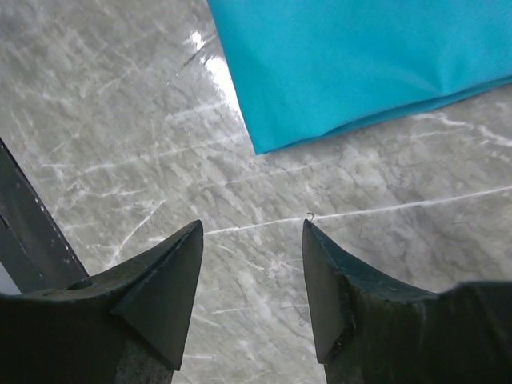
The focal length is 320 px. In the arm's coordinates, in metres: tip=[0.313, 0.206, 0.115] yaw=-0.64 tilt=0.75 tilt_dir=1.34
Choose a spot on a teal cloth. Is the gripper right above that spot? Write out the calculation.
Teal cloth: pixel (324, 68)
Where the gripper would land: (302, 189)
Gap right in the image: about 0.019 m
Gap up in the image: about 0.083 m
Image right, in the arm's axes = (cos(yaw), sin(yaw)) = (cos(-0.64), sin(-0.64)) = (0.802, -0.597)
Image up, in the arm's axes = (-sin(yaw), cos(yaw)) = (0.597, 0.802)
Move = gap right * image right + gap up * image up = 0.019 * (0.802, -0.597) + 0.083 * (0.597, 0.802) = (0.065, 0.055) m
New position = tip + move = (0.313, 0.206) + (0.065, 0.055) = (0.378, 0.261) m
Length of the move = sqrt(0.065^2 + 0.055^2) = 0.085 m
Lined up (within 0.02 m)? 0.085 >= 0.02, so no
